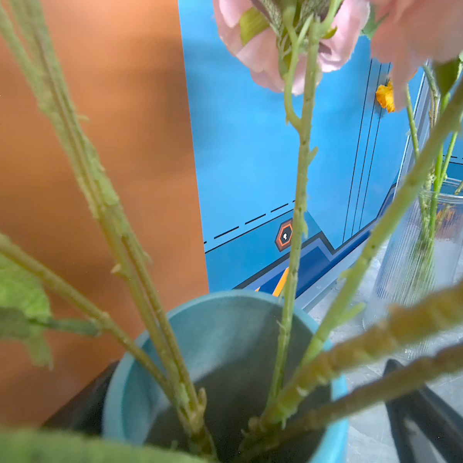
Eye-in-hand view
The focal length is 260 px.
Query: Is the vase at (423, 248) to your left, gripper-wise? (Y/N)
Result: N.
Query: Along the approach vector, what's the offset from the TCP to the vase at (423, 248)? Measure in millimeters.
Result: Around 182 mm.
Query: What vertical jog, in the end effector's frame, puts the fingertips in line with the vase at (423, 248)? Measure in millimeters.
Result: Down by 60 mm.
